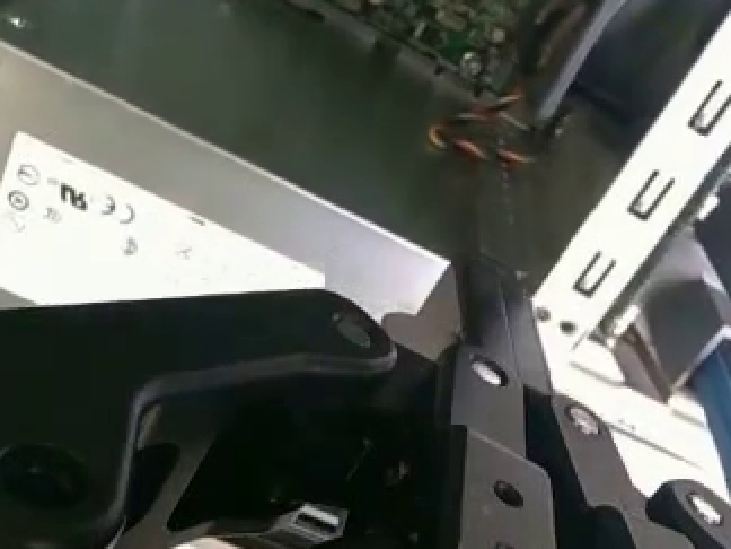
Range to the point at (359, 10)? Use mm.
Around 333 millimetres.
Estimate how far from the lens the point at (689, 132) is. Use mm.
Roughly 183 millimetres from the viewpoint.
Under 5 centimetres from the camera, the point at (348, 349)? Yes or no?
no
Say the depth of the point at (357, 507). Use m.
0.109 metres or so.
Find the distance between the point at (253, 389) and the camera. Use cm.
It's roughly 9.6 centimetres from the lens.
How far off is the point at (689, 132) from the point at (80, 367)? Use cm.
My estimate is 14.1 centimetres.
